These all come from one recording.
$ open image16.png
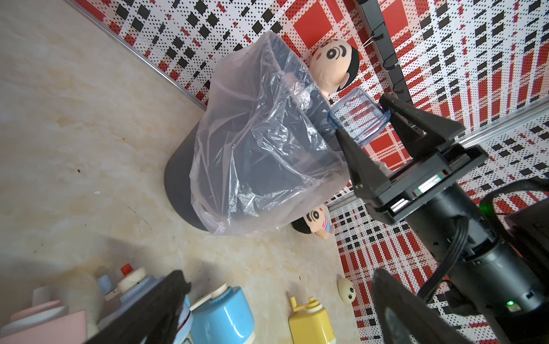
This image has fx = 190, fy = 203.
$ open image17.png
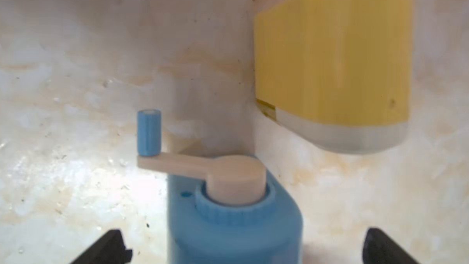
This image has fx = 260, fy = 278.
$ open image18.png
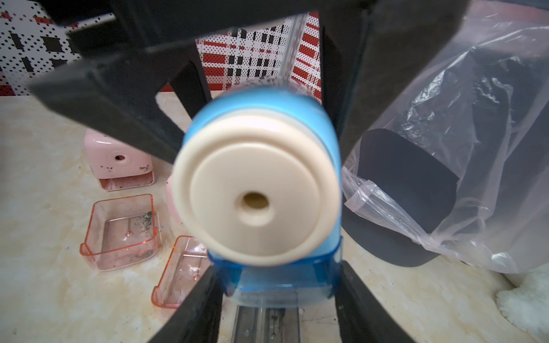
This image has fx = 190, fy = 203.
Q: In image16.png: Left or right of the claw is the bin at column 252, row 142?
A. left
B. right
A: A
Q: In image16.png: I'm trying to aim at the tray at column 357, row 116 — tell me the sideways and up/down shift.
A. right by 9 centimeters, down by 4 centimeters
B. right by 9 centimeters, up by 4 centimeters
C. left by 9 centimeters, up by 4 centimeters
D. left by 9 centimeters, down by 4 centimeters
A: B
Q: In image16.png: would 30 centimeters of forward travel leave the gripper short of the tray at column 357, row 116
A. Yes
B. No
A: B
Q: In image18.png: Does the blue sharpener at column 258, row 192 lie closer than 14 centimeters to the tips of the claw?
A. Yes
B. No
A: A
